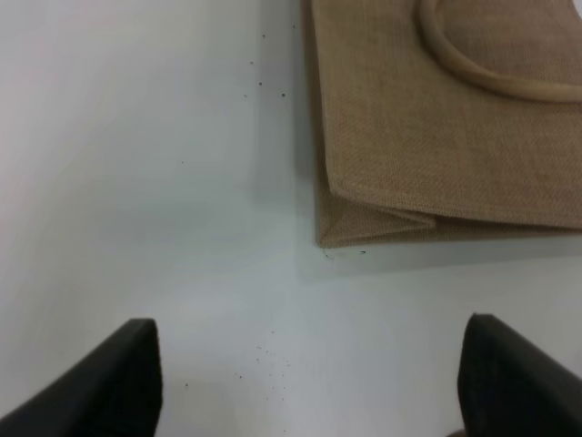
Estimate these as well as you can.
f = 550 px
Relative to pixel (58, 288), pixel (302, 96) is further back by 9.5 cm.
Measured point to point, pixel (290, 308) and pixel (58, 288) are 15.9 cm apart.
Taking depth into account, pixel (252, 377) and pixel (461, 229) are 18.3 cm apart.
